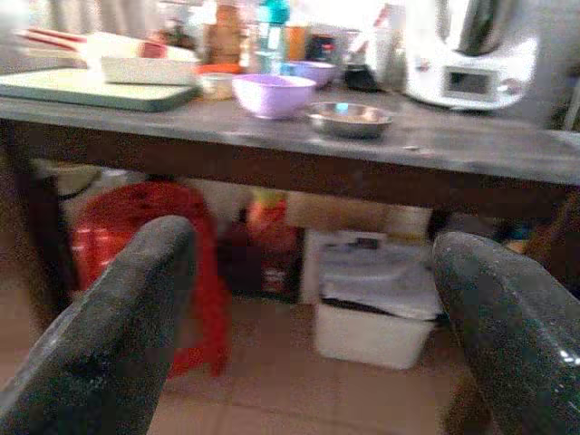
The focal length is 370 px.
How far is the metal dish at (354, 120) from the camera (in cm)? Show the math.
Physical span ≈ 13.1 cm
Edges: (308, 115), (388, 125)
Span in the image = sqrt((388 - 308)^2 + (125 - 115)^2) = 81 px
Depth = focal length * physical span / span in the image = 370 * 13.1 / 81 = 59.8 cm
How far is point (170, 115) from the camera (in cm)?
61.6
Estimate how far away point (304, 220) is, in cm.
114.3
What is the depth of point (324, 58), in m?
1.051
